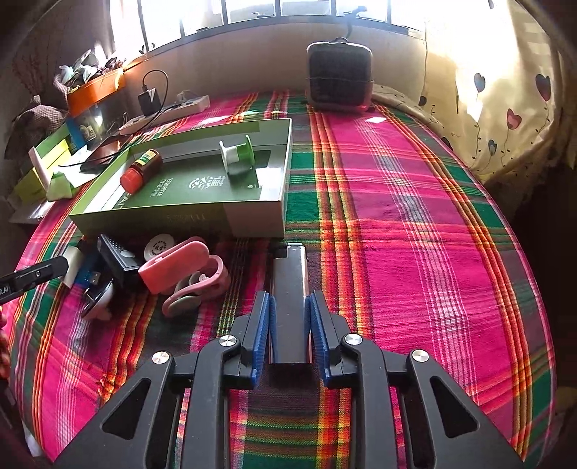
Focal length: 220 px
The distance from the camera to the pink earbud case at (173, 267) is 12.0 cm.
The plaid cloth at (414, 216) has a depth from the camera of 16.7 cm.
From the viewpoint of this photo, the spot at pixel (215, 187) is 20.4 cm away.
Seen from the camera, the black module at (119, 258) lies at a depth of 12.6 cm.
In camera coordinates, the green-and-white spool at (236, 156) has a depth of 20.8 cm.
